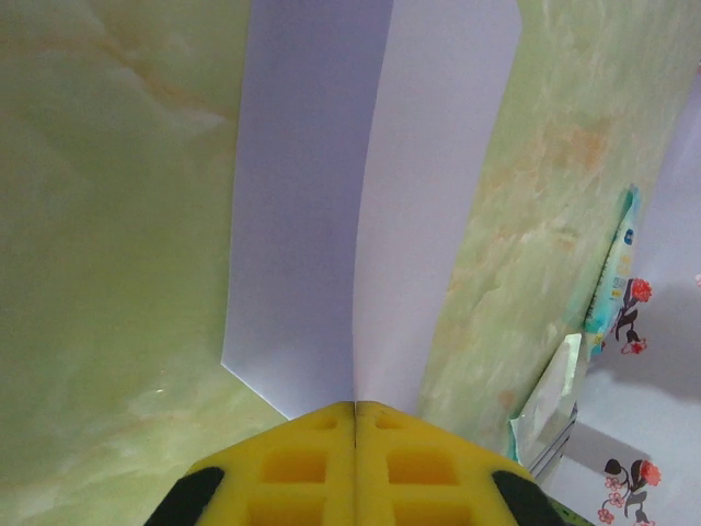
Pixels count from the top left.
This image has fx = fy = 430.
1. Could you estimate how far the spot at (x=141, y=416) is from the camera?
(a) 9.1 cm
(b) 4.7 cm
(a)
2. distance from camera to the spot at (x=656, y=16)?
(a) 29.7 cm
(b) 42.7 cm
(a)
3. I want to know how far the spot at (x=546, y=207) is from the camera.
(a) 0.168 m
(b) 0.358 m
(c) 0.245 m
(c)
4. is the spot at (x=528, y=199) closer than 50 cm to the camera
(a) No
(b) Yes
(b)
